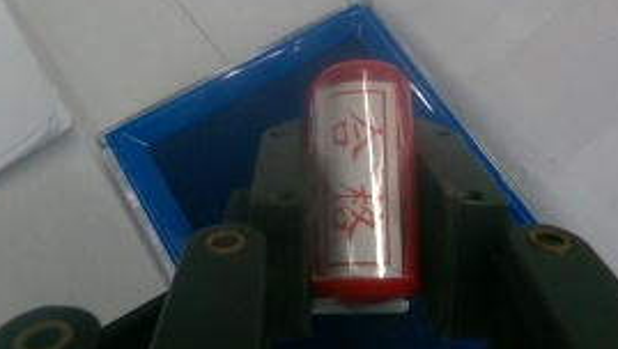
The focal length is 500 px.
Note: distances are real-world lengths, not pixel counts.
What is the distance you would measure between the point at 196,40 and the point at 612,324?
0.445 feet

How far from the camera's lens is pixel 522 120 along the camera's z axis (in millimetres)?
156

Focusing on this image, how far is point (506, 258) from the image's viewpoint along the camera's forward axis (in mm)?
71

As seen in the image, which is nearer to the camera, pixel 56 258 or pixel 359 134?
pixel 359 134

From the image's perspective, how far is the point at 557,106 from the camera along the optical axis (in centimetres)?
15.8

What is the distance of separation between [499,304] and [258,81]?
0.086 metres

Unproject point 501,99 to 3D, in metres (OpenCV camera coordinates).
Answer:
(0.061, -0.024, 0.157)

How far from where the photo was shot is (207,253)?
0.227ft

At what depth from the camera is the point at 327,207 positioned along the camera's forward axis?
0.089m

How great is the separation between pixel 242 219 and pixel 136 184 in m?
0.054

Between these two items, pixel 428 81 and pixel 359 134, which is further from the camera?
pixel 428 81

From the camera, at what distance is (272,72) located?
0.449ft

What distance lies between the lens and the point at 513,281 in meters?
0.068

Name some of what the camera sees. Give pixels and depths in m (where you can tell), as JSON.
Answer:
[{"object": "red stamp", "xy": [359, 182], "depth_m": 0.089}, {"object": "shallow blue tray", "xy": [205, 145], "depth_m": 0.130}, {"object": "clear plastic lid", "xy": [586, 33]}]

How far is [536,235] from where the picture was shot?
0.237 ft

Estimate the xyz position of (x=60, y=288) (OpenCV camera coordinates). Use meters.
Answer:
(-0.064, 0.029, 0.132)

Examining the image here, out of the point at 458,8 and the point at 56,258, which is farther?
the point at 458,8
